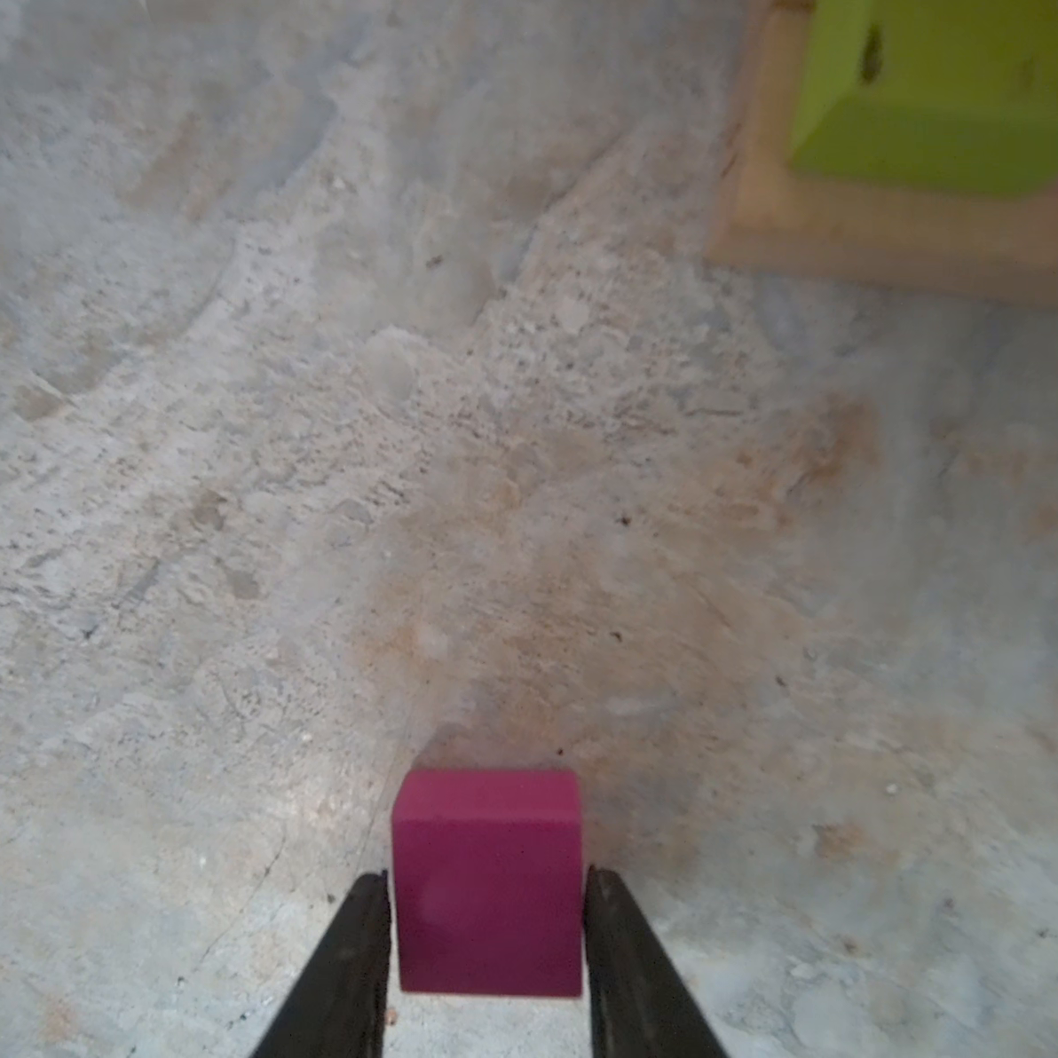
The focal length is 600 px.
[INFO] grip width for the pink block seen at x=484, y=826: 28 mm
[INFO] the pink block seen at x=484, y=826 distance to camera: 89 mm
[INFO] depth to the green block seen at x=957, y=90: 61 mm
